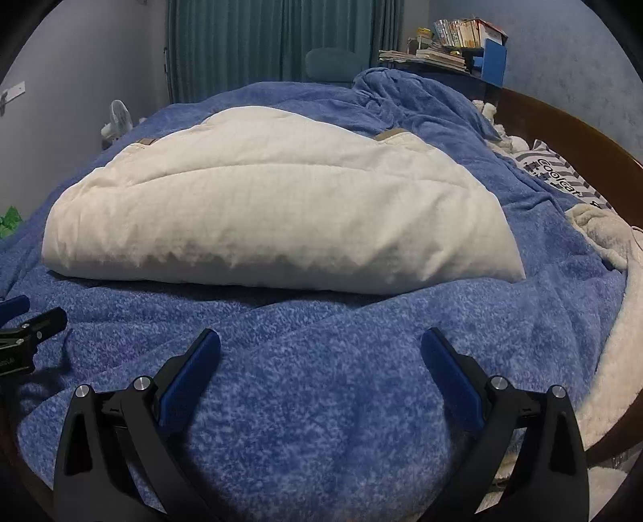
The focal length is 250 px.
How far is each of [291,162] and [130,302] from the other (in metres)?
0.18

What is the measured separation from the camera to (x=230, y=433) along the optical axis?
0.252 ft

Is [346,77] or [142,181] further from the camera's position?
[346,77]

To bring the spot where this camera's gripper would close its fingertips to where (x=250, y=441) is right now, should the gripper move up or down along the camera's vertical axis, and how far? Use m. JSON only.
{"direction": "down", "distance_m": 0.033}

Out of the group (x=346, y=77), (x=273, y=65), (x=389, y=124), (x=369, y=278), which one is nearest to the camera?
(x=369, y=278)

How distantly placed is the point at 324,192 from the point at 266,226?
0.05 m

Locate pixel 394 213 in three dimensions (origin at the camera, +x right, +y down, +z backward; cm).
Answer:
(5.1, -3.6, -17.2)

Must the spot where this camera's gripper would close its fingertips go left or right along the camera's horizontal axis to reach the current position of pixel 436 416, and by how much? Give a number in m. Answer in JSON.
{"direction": "right", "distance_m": 0.047}

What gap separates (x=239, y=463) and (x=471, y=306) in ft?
0.48

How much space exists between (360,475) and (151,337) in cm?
15.7

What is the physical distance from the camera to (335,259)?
163 mm

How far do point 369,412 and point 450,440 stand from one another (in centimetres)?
3.9

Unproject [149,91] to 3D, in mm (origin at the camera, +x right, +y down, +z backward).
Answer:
(-1771, -1765, -1582)

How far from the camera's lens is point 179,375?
74 millimetres

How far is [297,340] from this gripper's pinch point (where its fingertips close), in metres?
0.02

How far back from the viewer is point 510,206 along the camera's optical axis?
304mm

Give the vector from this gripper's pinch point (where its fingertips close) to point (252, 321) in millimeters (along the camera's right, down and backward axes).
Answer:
(-44, -1, -18)

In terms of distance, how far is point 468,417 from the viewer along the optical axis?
0.204ft

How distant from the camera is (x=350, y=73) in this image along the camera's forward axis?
48.87 inches

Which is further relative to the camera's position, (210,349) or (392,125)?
(392,125)

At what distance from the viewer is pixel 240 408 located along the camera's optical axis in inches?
3.40

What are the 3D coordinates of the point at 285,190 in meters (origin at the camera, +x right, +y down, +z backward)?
(-0.026, -0.053, -0.171)

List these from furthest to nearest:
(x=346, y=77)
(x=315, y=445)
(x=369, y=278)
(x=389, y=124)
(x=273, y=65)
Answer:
(x=273, y=65) → (x=346, y=77) → (x=389, y=124) → (x=369, y=278) → (x=315, y=445)

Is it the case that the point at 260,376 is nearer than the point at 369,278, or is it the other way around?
the point at 260,376

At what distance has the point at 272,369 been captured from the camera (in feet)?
0.34

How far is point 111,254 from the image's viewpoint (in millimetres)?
159

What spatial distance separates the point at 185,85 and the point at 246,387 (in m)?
2.82
